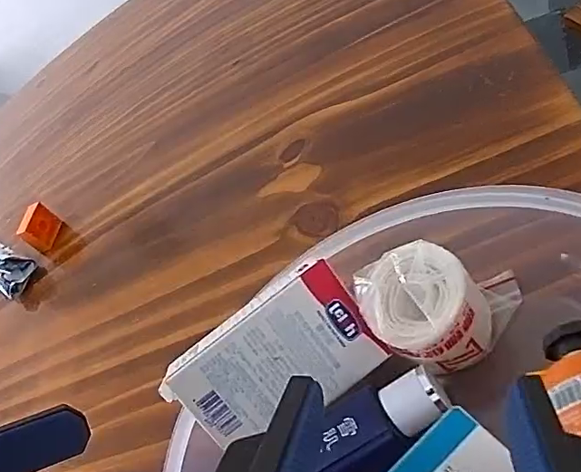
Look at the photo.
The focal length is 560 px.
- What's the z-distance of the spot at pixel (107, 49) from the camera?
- The spot at pixel (107, 49) sits about 0.736 m away.
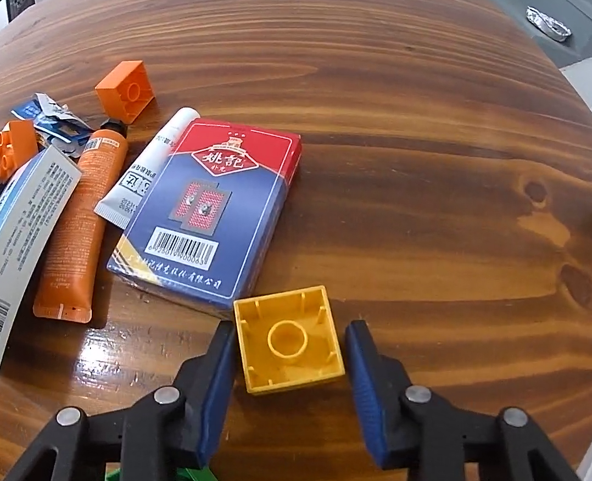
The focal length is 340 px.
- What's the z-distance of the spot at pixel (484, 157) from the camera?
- The spot at pixel (484, 157) sits about 0.149 m away.
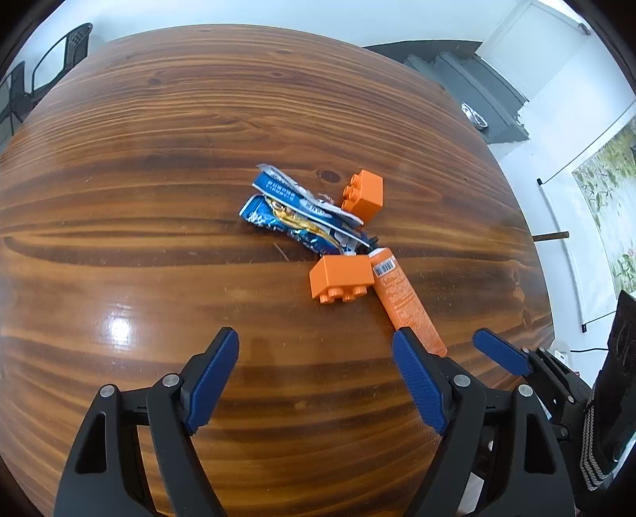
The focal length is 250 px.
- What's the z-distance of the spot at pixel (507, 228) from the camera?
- The spot at pixel (507, 228) sits about 0.294 m away.
